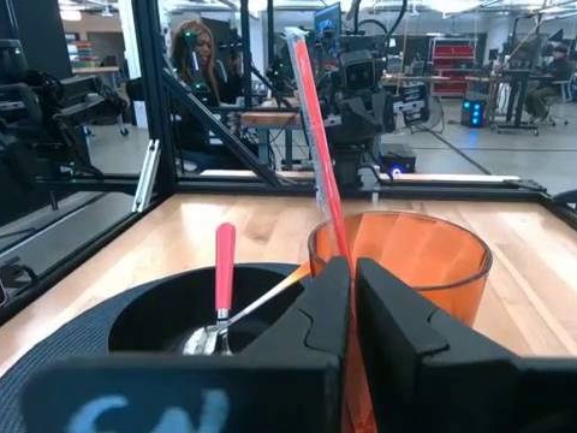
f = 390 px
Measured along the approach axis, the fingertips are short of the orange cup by 4 inches.
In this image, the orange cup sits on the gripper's right.
